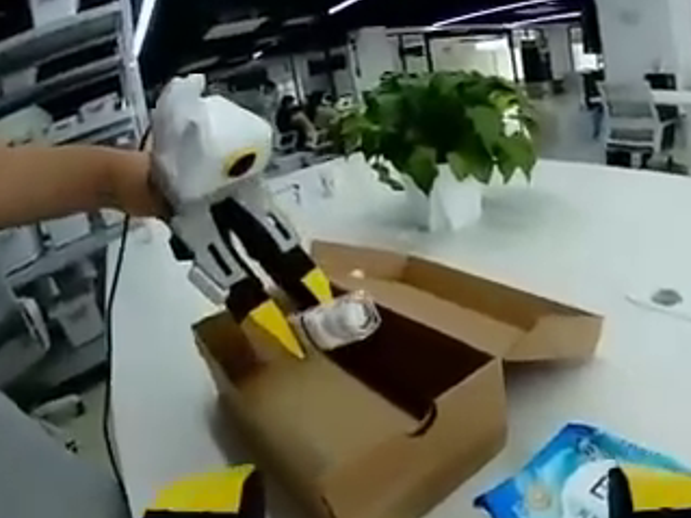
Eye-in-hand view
further back: pixel column 579, row 68 or pixel column 250, row 343:
pixel column 579, row 68
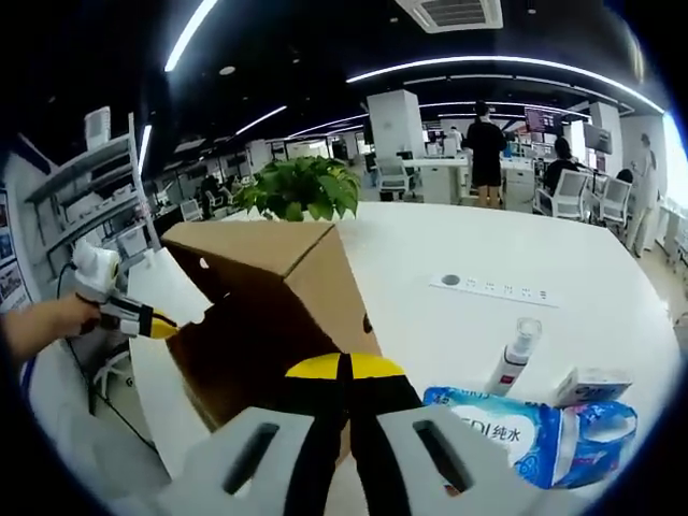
further back: pixel column 526, row 349 or pixel column 367, row 297:
pixel column 367, row 297
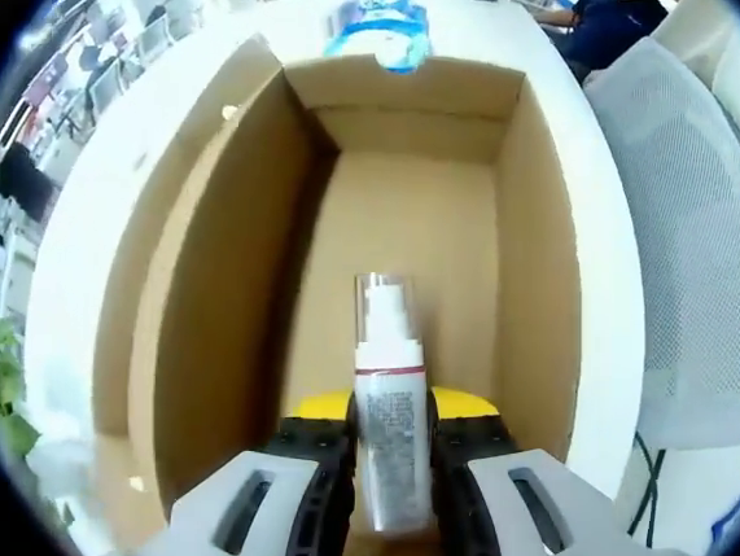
further back: pixel column 525, row 412 or pixel column 346, row 62:
pixel column 346, row 62
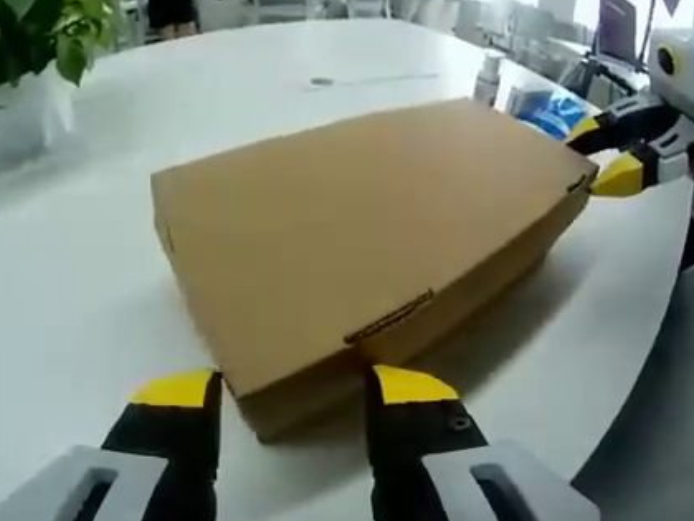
further back: pixel column 174, row 174 or pixel column 213, row 399:
pixel column 174, row 174
